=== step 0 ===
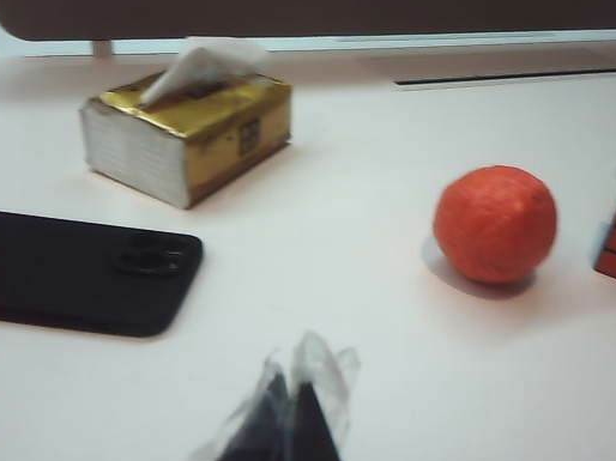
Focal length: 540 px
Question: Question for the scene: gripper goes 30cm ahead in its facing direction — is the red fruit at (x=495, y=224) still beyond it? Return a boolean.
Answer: False

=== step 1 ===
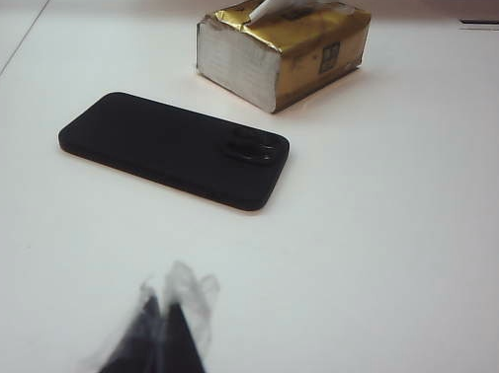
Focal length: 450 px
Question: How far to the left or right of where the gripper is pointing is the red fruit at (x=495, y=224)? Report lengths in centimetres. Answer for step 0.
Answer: 9.5 to the right

